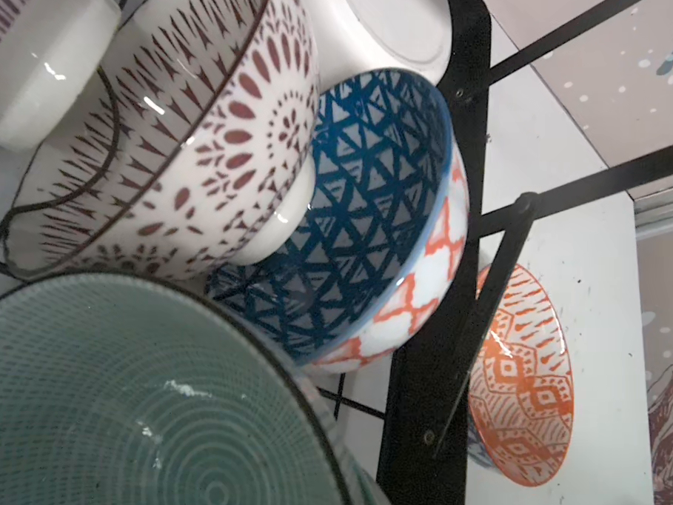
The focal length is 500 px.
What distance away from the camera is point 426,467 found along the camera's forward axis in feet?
0.700

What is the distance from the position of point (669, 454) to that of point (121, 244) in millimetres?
664

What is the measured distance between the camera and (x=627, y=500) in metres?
0.447

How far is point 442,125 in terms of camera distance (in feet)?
0.520

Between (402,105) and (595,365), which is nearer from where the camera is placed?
(402,105)

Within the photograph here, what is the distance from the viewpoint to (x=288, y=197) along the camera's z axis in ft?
0.527

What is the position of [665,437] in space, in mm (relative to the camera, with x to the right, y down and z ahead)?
(393, 206, 572)

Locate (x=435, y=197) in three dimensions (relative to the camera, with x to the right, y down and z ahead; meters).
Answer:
(0.029, -0.015, 0.142)

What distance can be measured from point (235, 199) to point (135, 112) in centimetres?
10.0

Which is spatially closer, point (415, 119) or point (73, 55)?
point (73, 55)

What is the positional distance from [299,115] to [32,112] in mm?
66

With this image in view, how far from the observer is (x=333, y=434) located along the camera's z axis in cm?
9.0

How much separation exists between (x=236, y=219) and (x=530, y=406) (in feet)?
0.853

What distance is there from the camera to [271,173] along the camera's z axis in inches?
5.02

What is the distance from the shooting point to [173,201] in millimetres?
112

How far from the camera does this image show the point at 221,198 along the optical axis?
119 mm
